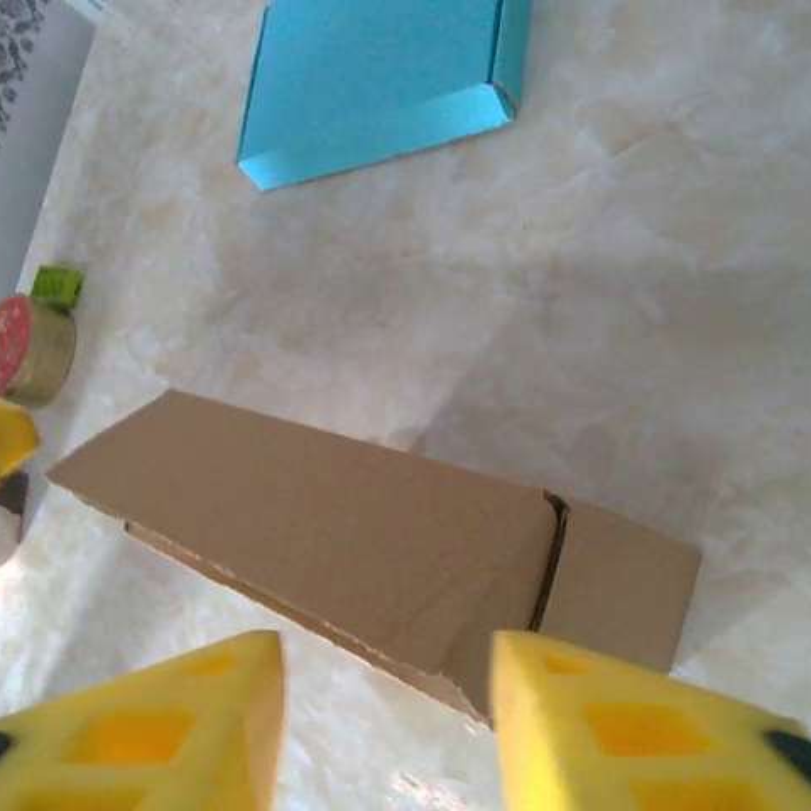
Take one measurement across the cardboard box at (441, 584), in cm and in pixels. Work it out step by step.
Real size ≈ 22.7 cm
Edge pixels: (51, 473), (673, 651)
Apparent size = √((673 − 51)² + (651 − 473)²) = 647 px
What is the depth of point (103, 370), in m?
0.542
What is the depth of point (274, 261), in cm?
45.0
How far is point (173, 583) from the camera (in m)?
0.435
